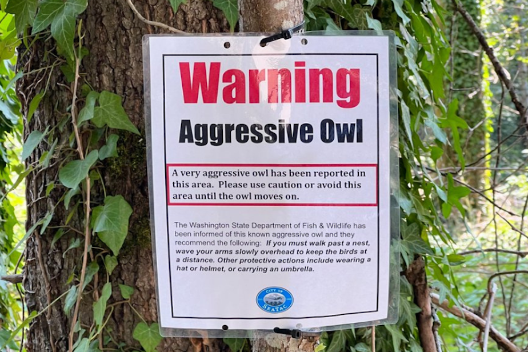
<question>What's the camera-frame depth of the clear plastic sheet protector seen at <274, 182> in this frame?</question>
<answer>About 0.720m.</answer>
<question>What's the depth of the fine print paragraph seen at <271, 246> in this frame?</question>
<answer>About 0.723m.</answer>
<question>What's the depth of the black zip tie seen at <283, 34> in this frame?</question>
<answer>About 0.695m.</answer>
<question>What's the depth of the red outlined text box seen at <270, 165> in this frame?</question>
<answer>About 0.720m.</answer>
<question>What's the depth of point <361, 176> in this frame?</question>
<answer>About 0.726m.</answer>
